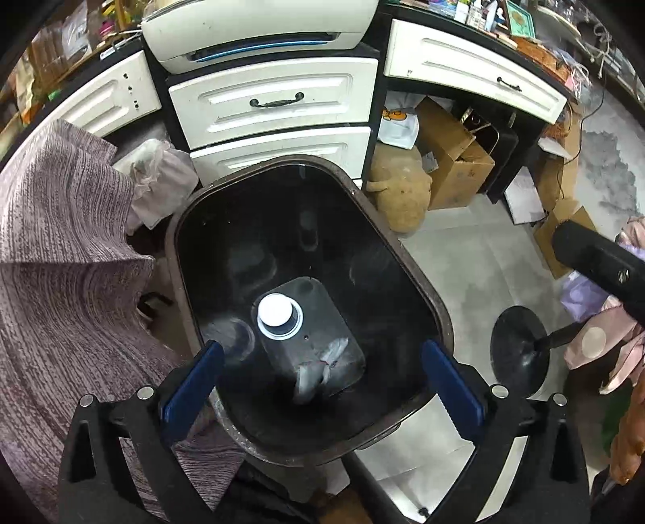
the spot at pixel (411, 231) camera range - 88.7 cm.
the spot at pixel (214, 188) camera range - 25.5 cm.
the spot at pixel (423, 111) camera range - 77.2 cm.
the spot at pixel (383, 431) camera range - 14.9 cm.
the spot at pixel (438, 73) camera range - 39.2 cm.
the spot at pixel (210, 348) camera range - 9.9 cm.
